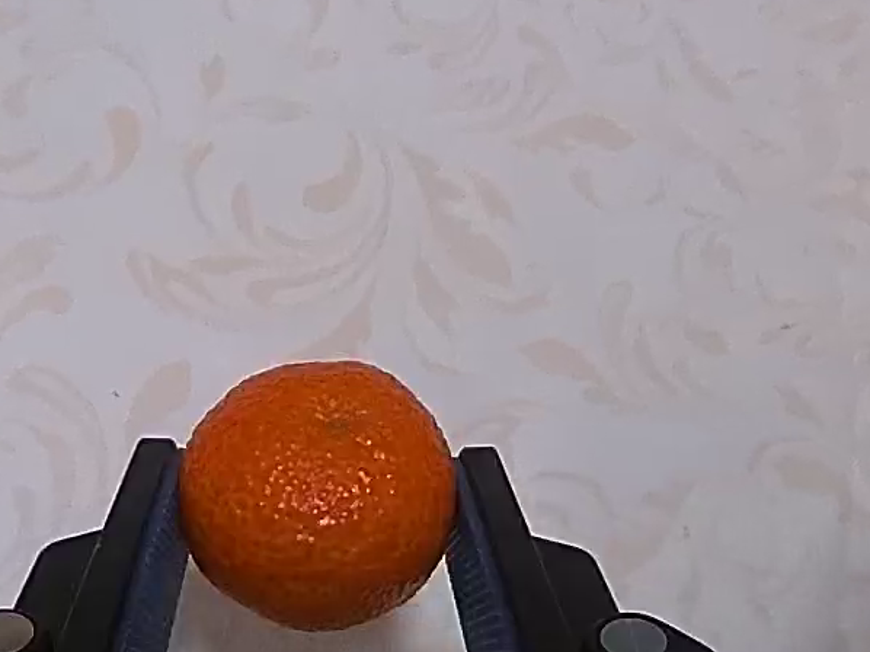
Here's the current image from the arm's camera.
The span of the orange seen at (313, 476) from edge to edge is 33 mm.
